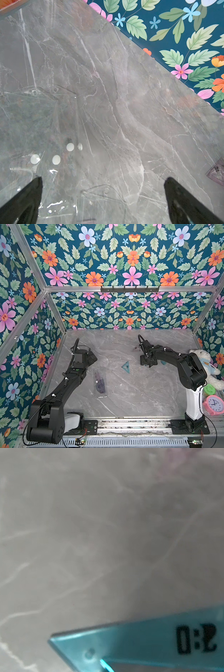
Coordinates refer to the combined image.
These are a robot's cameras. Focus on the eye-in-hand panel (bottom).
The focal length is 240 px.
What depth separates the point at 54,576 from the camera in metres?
0.10

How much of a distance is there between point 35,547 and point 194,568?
0.06 metres

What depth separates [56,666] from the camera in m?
0.10

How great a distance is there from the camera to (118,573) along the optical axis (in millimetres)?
91

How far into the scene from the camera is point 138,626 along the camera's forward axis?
92 millimetres

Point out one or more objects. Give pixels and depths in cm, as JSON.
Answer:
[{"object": "teal set square", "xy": [203, 647], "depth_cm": 8.6}]

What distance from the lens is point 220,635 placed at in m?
0.08

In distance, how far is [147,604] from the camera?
90mm

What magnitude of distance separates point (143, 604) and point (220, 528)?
0.04m

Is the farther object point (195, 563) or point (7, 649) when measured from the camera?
point (7, 649)

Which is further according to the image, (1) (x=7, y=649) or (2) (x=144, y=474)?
(1) (x=7, y=649)

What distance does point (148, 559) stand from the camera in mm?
88

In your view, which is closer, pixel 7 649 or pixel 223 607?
pixel 223 607

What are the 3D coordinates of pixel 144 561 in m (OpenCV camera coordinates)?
(0.012, 0.000, 0.088)

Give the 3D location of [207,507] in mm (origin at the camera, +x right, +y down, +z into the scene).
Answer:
(34, -18, 80)

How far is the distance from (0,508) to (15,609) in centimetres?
3.4

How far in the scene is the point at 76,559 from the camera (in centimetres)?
9.4

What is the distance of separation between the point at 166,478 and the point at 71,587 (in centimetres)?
5.0
